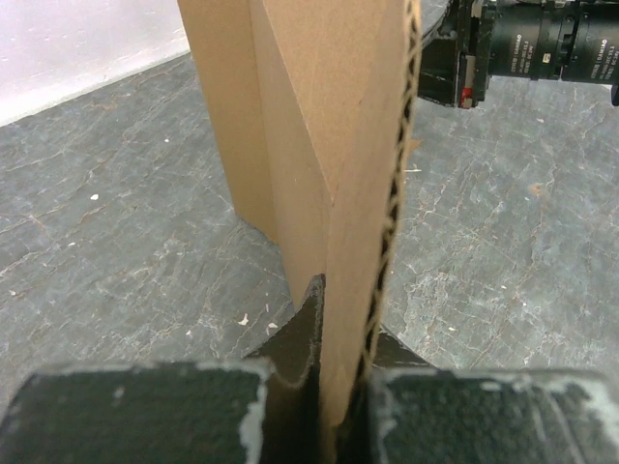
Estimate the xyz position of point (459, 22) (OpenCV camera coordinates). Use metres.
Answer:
(0.114, -0.158, 0.306)

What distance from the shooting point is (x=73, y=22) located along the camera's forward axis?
483 millimetres

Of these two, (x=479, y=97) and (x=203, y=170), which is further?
(x=203, y=170)

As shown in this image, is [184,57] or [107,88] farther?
[184,57]

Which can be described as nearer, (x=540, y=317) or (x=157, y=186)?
(x=540, y=317)

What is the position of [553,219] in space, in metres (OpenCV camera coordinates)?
(0.267, -0.013, 0.437)

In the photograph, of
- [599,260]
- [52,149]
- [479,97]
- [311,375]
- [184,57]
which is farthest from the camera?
[184,57]

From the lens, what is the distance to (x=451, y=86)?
1.163 feet

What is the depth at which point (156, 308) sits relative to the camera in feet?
1.209

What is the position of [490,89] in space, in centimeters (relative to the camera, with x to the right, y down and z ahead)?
(24.9, -19.6, 55.6)

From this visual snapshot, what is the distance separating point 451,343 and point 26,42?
1.759ft

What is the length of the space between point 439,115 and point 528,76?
206 mm

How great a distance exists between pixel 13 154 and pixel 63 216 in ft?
0.348

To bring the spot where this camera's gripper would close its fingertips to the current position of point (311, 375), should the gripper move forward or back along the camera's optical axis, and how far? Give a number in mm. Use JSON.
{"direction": "back", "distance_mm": 80}

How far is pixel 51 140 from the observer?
0.469 meters

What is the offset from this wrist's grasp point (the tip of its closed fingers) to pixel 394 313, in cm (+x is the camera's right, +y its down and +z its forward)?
(6.8, 5.5, 22.4)

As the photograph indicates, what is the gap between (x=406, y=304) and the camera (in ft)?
1.239

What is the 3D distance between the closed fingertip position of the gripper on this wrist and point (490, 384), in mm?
117

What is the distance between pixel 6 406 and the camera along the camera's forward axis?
0.324 m

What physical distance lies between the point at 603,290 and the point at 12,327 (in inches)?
21.05

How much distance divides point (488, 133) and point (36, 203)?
0.505 meters

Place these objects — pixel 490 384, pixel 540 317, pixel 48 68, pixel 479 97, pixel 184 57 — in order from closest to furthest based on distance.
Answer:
pixel 490 384 → pixel 479 97 → pixel 540 317 → pixel 48 68 → pixel 184 57

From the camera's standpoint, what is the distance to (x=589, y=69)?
0.288 m

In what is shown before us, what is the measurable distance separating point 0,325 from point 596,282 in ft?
1.773

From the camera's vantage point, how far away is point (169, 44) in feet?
1.851

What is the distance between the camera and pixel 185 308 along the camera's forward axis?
0.369 meters

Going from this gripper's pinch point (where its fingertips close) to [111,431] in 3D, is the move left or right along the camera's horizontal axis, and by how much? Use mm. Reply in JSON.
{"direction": "left", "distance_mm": 24}
